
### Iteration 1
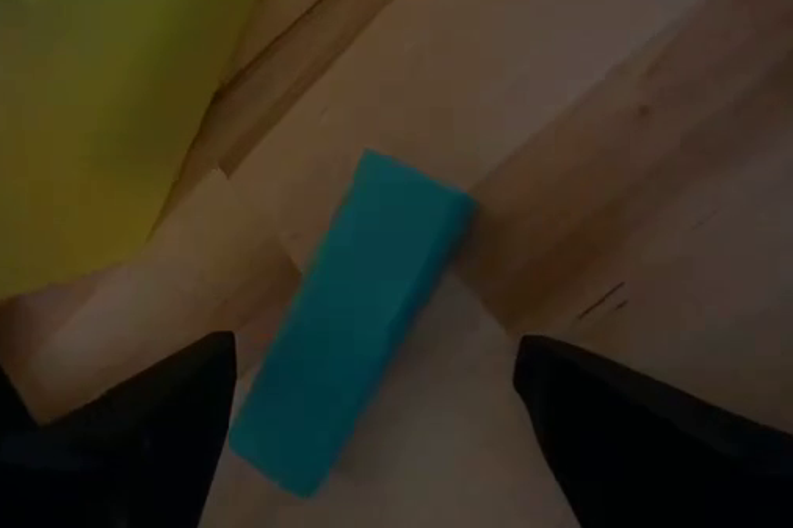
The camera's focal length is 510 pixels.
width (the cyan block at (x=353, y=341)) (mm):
24

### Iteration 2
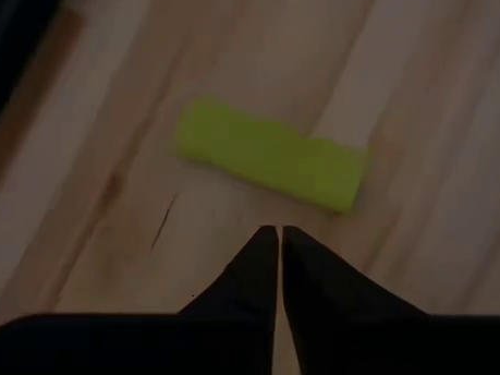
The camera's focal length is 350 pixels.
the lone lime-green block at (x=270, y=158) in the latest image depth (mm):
143
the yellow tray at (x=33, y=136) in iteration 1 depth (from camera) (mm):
89
